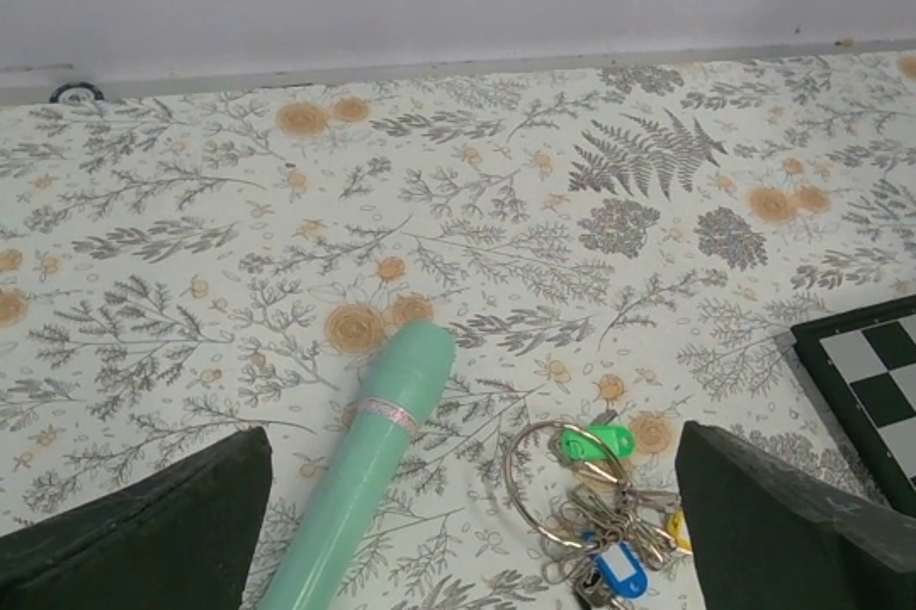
how far till the fingertips are even with the teal stick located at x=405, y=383
Use metres.
0.175 meters.
Question for the scene: gripper goes 0.1 meters ahead in its facing direction — is the green key still beyond it?
Yes.
How far across, left or right, is the teal stick from the jaws, in metres?
Left by 0.042 meters.
